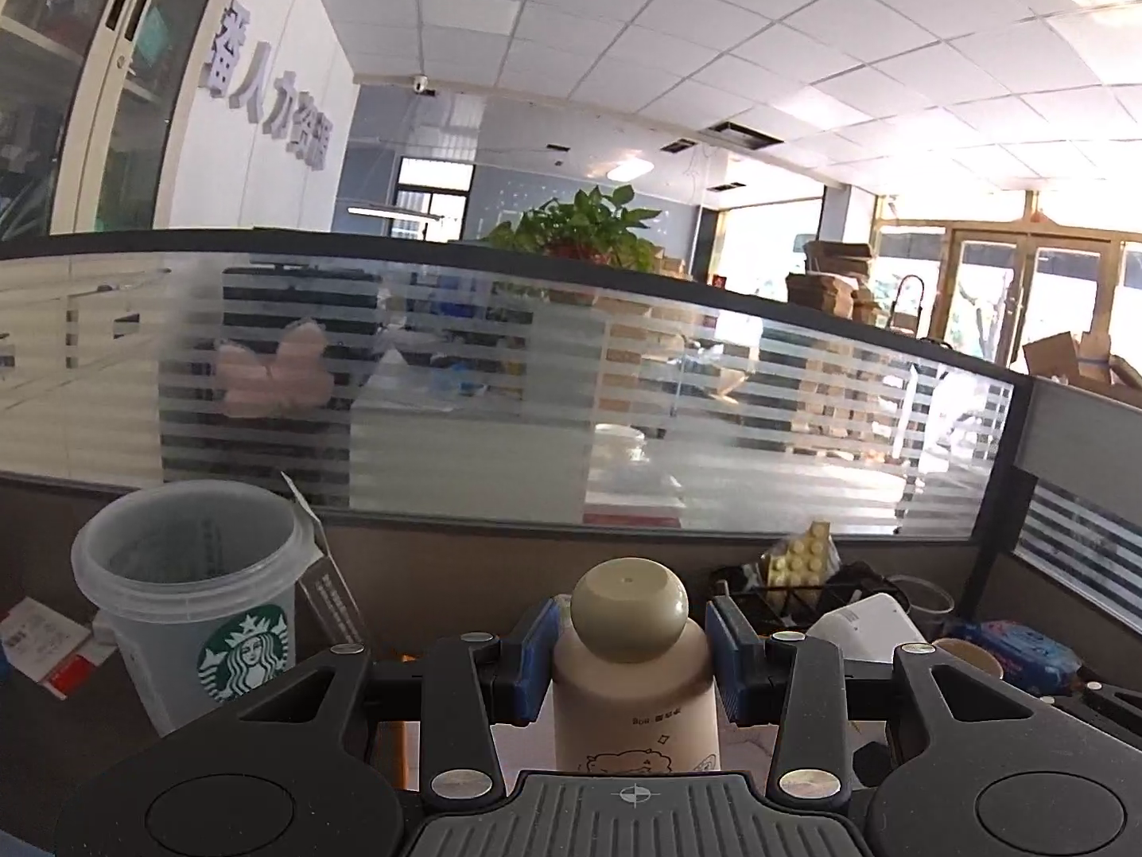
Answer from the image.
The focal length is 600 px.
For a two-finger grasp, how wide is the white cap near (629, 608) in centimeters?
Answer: 2.4
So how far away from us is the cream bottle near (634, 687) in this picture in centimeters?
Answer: 11.4
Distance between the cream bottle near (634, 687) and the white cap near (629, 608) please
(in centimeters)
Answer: 1.6
